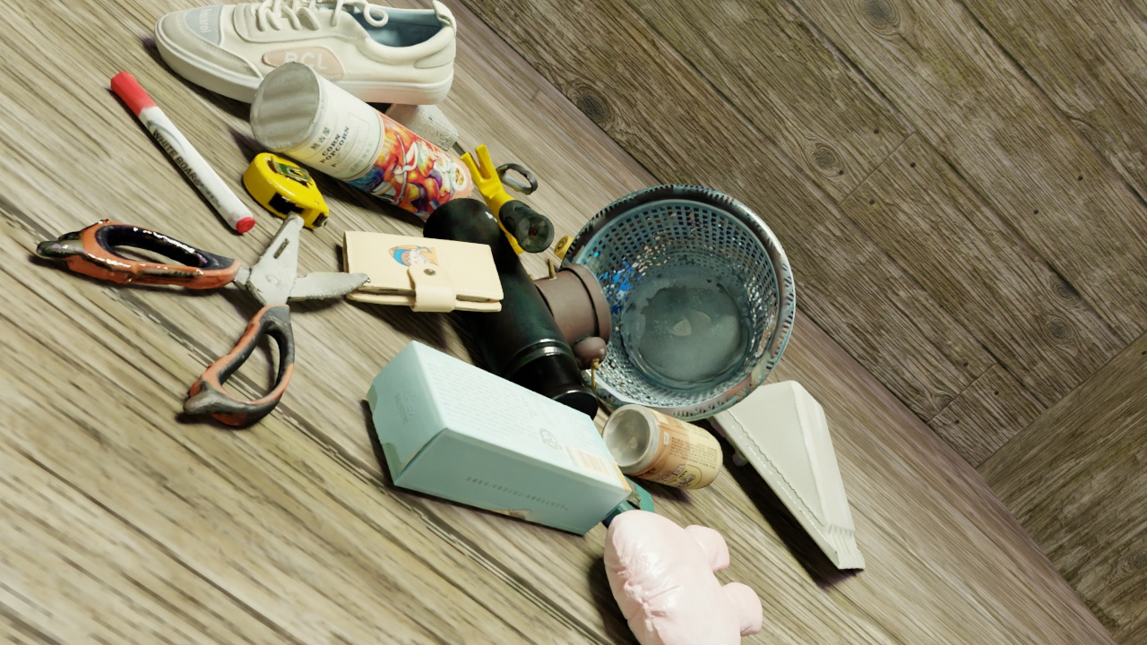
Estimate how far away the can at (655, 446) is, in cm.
71.7
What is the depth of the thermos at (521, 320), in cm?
68.9
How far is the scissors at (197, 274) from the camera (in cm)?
46.9
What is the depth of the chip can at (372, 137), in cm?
71.5
